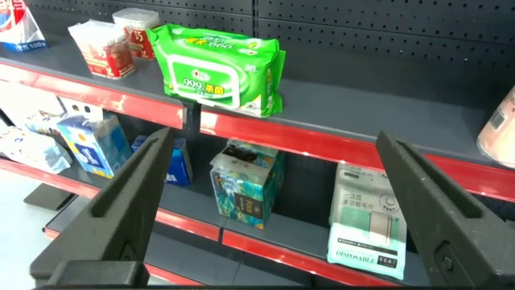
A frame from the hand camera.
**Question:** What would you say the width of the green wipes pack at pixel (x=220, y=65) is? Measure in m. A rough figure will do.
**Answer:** 0.11 m.

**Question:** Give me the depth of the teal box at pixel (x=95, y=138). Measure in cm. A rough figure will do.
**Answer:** 72 cm.

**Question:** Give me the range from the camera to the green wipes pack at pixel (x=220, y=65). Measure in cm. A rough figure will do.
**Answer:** 36 cm.

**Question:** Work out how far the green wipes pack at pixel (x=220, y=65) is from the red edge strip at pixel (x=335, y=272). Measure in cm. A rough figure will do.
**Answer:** 55 cm.

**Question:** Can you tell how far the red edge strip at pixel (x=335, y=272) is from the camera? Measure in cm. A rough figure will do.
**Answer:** 64 cm.

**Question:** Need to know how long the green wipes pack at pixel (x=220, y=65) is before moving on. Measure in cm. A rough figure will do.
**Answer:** 18 cm.

